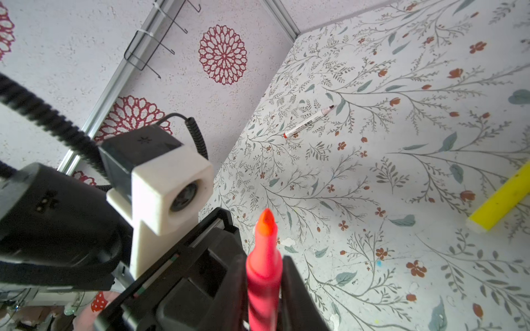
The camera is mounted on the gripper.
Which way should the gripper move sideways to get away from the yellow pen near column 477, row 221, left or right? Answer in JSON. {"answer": "left"}
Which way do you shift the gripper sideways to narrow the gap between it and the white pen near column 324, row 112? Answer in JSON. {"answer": "right"}
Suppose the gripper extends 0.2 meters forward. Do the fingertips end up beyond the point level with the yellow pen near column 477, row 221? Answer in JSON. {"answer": true}
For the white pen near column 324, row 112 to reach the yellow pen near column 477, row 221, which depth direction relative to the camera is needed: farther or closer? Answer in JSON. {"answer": "closer"}
